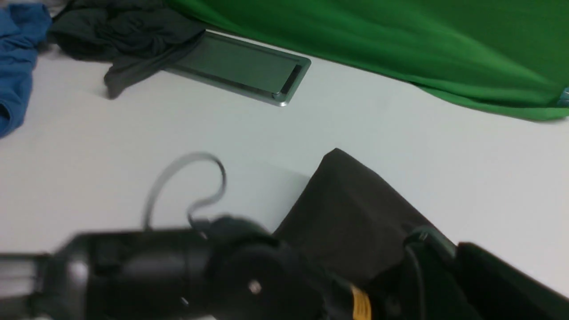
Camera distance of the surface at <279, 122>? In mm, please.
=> 618 mm.
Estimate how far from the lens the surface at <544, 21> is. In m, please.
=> 0.51 m.
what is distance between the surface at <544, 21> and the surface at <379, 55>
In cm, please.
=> 23 cm.
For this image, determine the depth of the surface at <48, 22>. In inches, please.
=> 28 in.
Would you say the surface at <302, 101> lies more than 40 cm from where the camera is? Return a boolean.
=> True
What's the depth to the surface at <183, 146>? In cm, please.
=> 60 cm.
